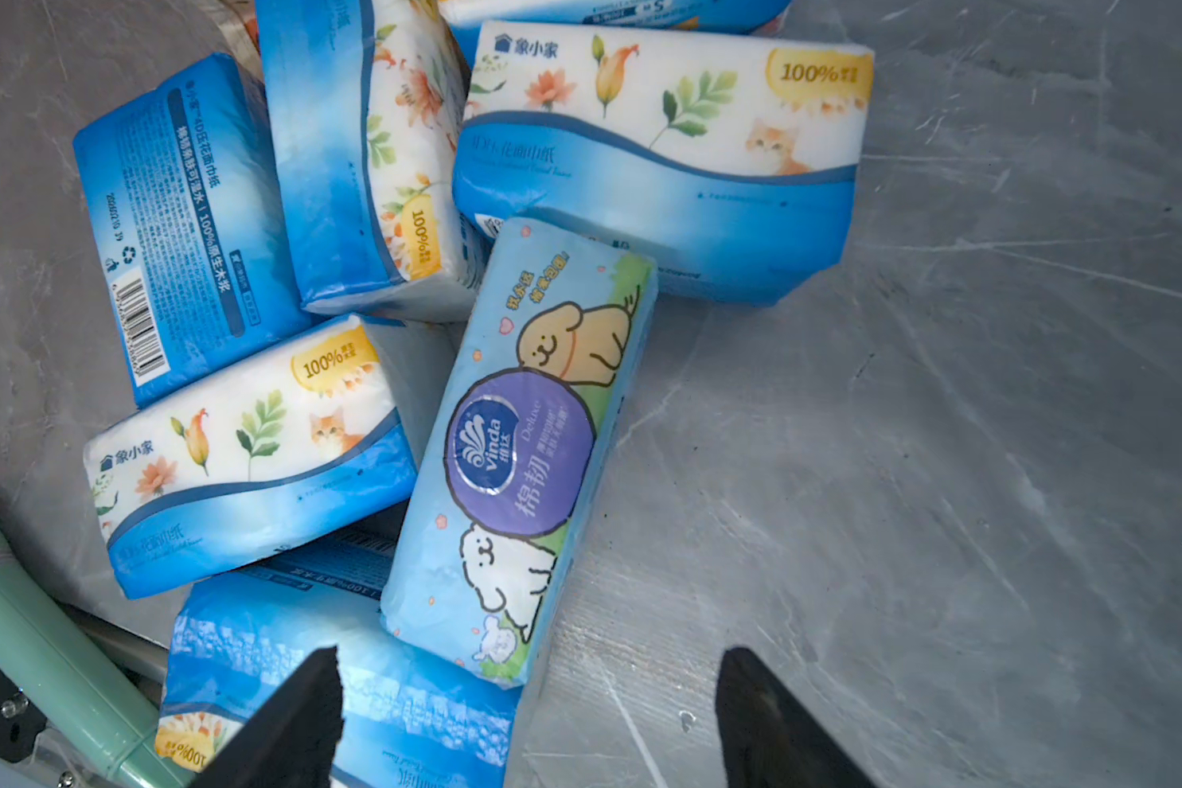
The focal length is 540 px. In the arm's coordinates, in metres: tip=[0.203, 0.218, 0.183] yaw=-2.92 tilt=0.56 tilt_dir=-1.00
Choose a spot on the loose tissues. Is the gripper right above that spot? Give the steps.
Loose tissues: pixel (511, 452)
Where the gripper would land: (608, 509)
Offset right in the image: about -0.022 m
Offset up in the image: about 0.033 m
Image right, in the arm's axes = (cos(yaw), sin(yaw)) = (cos(-2.92), sin(-2.92)) = (-0.976, -0.220)
Image up, in the arm's axes = (-sin(yaw), cos(yaw)) = (0.220, -0.976)
Move = offset right * image right + offset up * image up = -0.022 * (-0.976, -0.220) + 0.033 * (0.220, -0.976) = (0.029, -0.027) m
Target = tip + move = (0.203, 0.218) + (0.029, -0.027) = (0.232, 0.191) m
Length of the move = sqrt(0.029^2 + (-0.027)^2) = 0.040 m
Lined up (within 0.02 m)? 0.040 >= 0.02, so no
